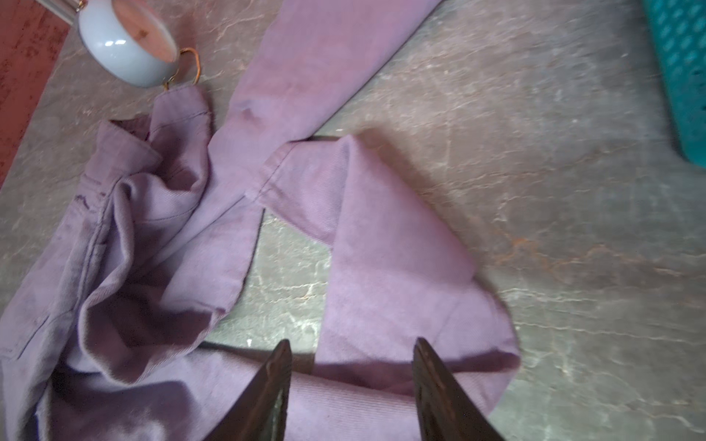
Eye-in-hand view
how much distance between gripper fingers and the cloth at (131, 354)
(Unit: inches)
8.6
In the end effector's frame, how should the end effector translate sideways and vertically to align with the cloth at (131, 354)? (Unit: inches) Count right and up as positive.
(-7.0, -4.0)
